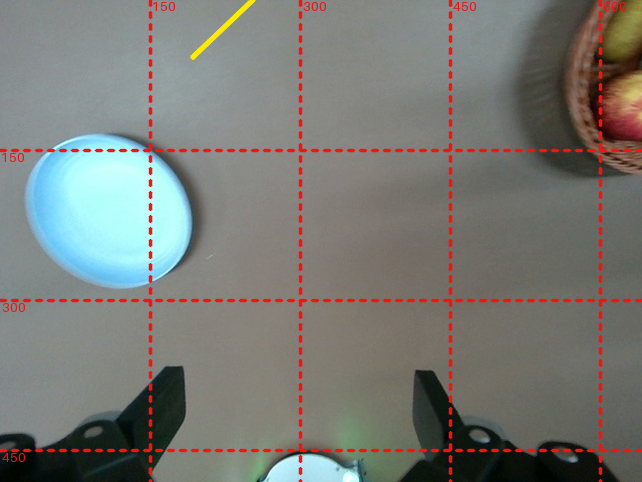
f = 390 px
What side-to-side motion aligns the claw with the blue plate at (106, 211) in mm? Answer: Left by 274 mm.
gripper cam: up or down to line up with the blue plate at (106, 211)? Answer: Up.
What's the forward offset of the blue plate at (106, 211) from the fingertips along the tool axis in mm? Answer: 347 mm.
